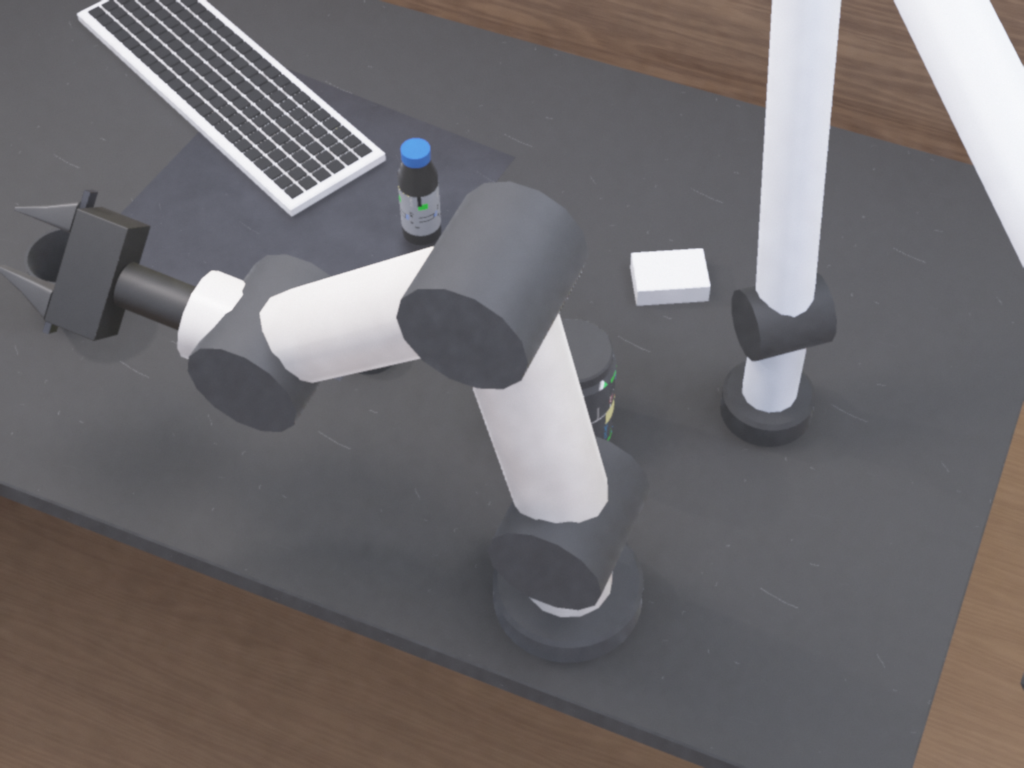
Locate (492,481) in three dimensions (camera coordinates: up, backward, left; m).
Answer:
(-0.093, -1.572, 0.019)

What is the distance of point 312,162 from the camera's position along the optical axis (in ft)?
5.949

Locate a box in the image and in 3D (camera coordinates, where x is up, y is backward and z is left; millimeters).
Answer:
[670,277], at (110, -1695, -164)

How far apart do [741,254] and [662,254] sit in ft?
0.303

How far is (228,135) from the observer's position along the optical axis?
1.841 m

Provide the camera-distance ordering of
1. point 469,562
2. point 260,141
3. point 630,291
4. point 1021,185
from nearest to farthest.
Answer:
point 1021,185 → point 469,562 → point 630,291 → point 260,141

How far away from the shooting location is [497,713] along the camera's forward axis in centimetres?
214.7

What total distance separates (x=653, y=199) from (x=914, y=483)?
1.445ft

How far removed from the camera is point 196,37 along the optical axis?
6.373ft

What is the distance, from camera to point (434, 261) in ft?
3.776

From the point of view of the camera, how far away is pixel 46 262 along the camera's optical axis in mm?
1672

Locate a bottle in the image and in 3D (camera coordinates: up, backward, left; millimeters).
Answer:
(418, 193), at (197, -1696, 97)

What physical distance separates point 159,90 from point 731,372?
2.497ft

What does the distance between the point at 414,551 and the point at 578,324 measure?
0.260 m

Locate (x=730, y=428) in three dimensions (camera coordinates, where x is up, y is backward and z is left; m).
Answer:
(-0.043, -1.598, -0.213)

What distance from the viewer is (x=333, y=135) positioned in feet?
6.047

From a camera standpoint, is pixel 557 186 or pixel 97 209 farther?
pixel 557 186

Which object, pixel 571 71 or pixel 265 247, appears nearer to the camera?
pixel 265 247

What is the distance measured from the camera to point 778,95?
1317 millimetres
